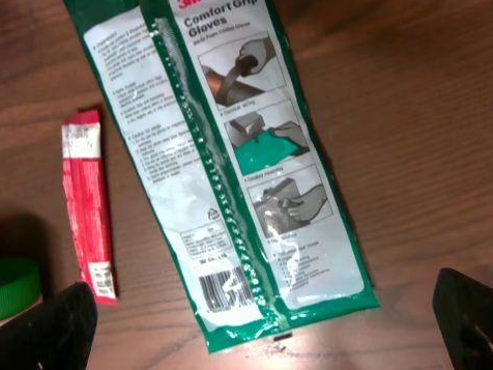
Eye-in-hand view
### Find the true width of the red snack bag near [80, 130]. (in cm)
2.9

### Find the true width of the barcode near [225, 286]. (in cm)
3.5

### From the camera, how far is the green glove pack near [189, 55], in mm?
225

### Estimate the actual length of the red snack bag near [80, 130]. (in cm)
14.7

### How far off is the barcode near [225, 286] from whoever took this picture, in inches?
10.0

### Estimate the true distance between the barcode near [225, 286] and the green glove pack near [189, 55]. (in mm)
167

